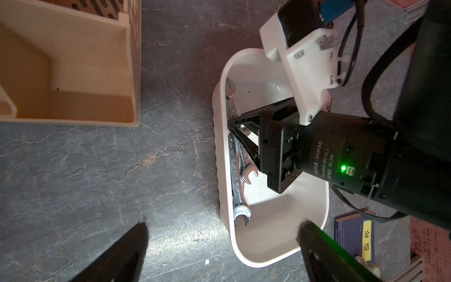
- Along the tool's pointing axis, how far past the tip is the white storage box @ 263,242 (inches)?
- 3 in
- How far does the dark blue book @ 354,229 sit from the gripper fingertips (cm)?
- 42 cm
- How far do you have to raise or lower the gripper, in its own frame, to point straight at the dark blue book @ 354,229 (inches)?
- down by 10 in
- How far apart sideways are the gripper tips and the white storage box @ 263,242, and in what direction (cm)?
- right by 6 cm
